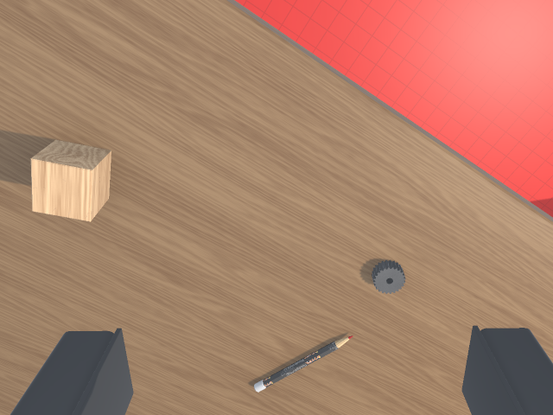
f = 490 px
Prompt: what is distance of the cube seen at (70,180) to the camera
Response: 13.7 inches

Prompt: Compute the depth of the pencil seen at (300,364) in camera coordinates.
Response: 18.2 inches

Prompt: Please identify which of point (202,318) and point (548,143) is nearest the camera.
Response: point (202,318)

